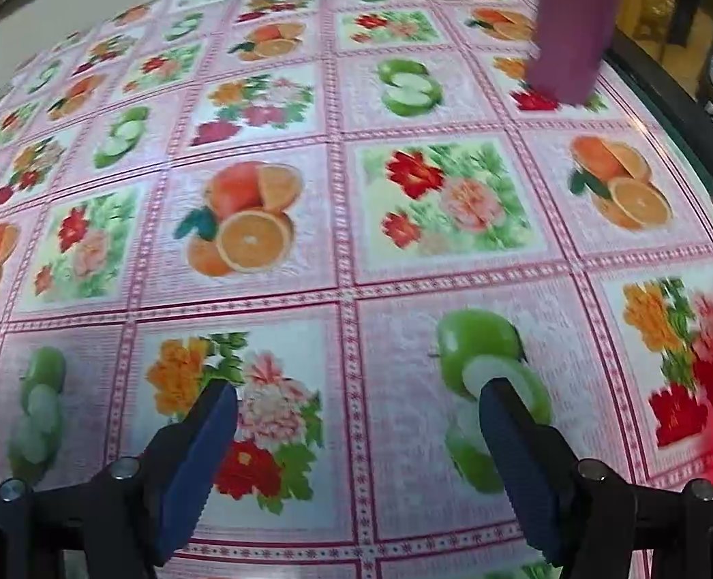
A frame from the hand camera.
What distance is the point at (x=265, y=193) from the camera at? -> 250 mm
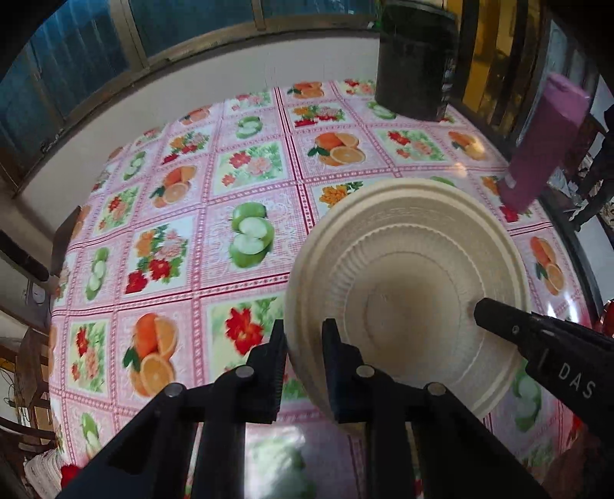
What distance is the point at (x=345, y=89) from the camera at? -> 451 mm
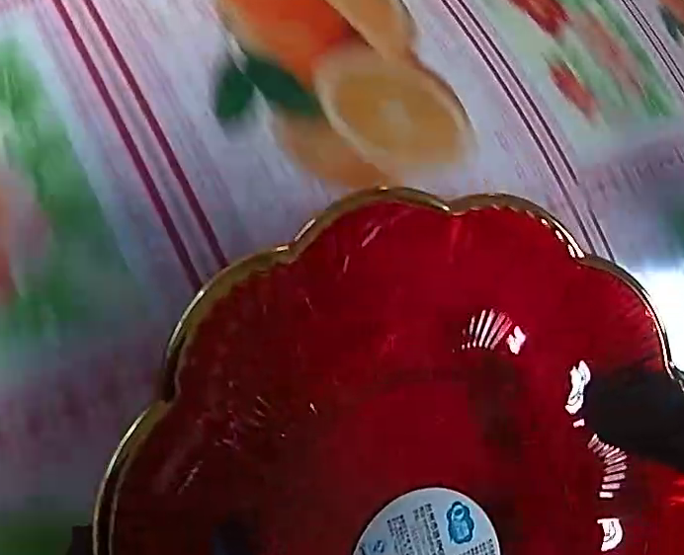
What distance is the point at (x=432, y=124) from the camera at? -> 202 mm
